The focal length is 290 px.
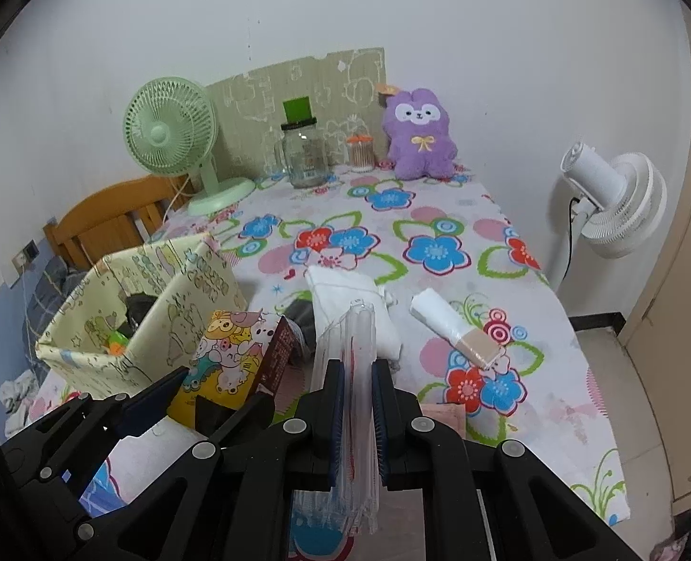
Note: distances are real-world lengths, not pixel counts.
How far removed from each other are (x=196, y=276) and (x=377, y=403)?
197 mm

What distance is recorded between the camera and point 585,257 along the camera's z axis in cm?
75.5

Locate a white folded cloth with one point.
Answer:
(349,297)

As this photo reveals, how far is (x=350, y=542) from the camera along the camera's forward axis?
0.12 m

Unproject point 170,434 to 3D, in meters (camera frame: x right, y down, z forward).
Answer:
(-0.156, 0.132, 0.198)

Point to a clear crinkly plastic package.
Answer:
(354, 388)

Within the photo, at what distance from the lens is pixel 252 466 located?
5.9 cm

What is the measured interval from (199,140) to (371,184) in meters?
0.35

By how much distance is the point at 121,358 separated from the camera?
14.1cm

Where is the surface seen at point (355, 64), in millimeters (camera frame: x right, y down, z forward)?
(18, -481, 521)

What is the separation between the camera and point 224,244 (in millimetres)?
447

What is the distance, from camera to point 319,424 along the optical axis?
78 mm

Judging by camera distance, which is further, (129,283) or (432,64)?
(432,64)

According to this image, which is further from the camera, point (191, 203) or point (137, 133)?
point (191, 203)

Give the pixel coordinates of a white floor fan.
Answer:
(615,198)

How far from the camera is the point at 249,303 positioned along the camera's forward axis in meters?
0.32

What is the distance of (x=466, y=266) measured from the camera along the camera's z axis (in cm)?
31.2

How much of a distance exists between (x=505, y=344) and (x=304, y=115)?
513mm

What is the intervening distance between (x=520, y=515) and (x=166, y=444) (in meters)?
0.26

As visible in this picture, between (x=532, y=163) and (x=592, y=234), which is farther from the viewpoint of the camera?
(x=532, y=163)
